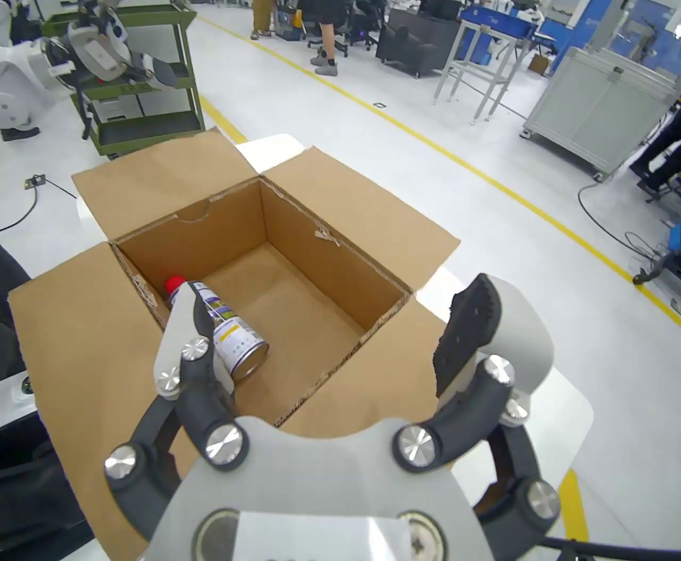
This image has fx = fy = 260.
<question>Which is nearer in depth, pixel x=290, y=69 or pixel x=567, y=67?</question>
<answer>Pixel x=567, y=67</answer>
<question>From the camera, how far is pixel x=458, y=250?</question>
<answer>1.48m</answer>
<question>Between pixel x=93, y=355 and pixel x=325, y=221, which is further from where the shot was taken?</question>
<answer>Pixel x=325, y=221</answer>
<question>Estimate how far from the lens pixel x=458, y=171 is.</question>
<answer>2.01m</answer>
